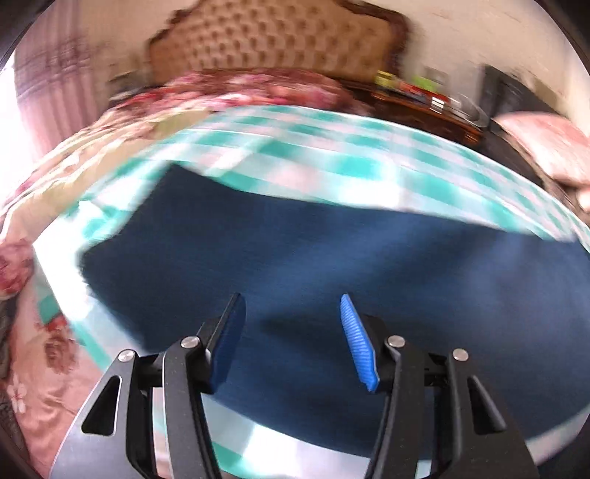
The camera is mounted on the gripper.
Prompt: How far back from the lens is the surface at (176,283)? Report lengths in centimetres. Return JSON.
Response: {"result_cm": 14.1}

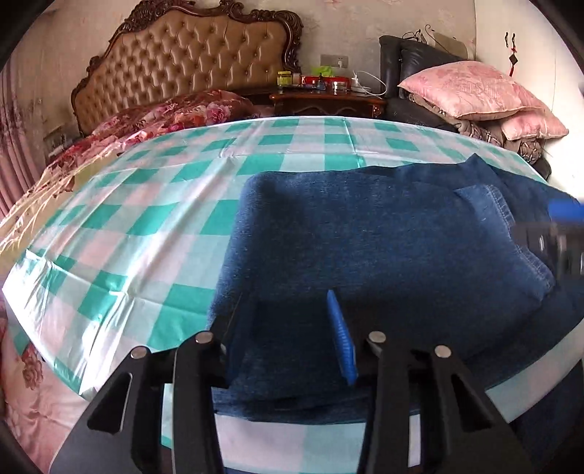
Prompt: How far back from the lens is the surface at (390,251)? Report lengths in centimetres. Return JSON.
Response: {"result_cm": 15.8}

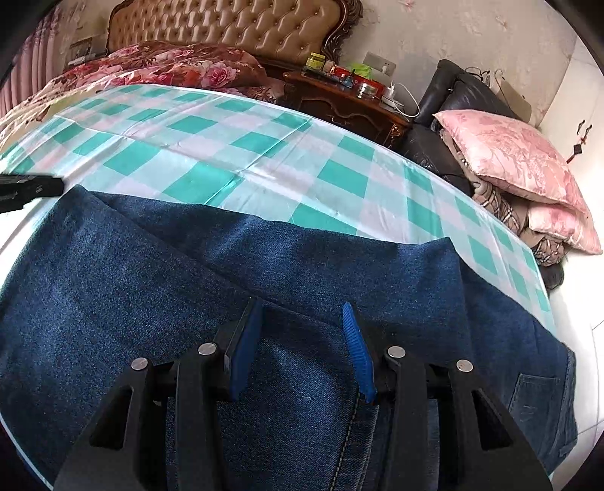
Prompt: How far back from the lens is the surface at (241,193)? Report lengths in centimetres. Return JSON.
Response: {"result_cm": 19.8}

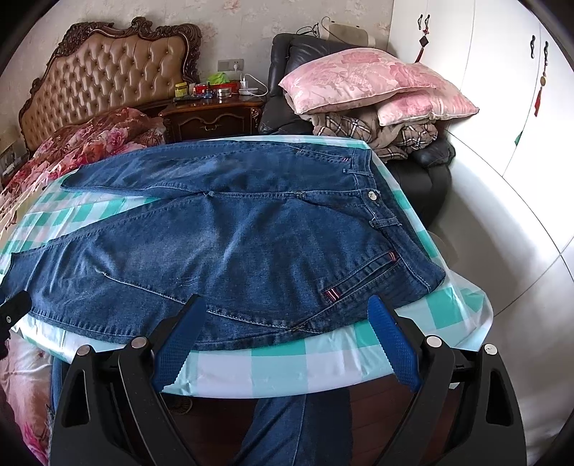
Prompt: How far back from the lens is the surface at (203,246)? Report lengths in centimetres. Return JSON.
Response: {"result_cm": 29.1}

